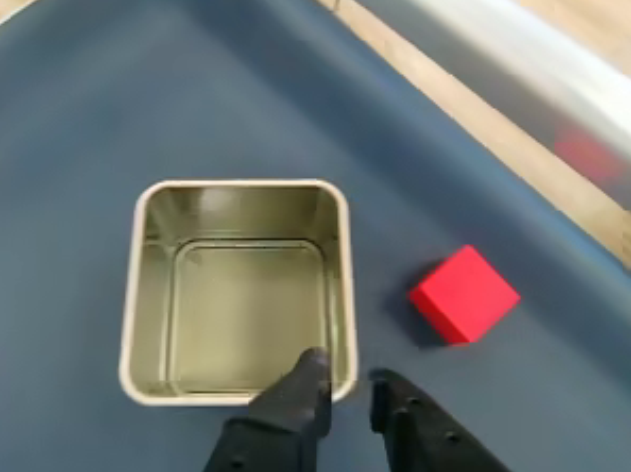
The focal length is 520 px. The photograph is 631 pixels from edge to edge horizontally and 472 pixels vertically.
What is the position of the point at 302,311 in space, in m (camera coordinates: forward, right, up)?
(0.220, -0.006, -0.031)

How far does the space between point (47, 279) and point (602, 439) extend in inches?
9.82

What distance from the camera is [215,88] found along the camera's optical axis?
0.256 m

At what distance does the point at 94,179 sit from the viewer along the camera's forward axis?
9.48 inches

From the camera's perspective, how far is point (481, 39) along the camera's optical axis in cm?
20.3

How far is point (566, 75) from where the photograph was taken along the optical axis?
197 mm

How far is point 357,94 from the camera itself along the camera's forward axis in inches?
10.35

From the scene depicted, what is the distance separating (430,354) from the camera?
24.3 cm

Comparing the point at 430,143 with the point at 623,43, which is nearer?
the point at 430,143

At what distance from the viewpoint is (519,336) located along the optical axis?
24.8 cm

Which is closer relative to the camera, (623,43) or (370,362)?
(370,362)

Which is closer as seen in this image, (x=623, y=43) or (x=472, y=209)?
(x=472, y=209)

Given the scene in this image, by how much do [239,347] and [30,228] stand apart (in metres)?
0.113

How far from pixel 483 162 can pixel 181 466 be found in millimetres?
195

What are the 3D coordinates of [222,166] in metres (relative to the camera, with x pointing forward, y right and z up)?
(0.249, -0.046, 0.033)

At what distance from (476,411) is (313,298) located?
8.6cm

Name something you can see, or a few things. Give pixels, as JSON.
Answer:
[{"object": "pale metal rail", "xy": [496, 39]}]

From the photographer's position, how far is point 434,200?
25.7 cm
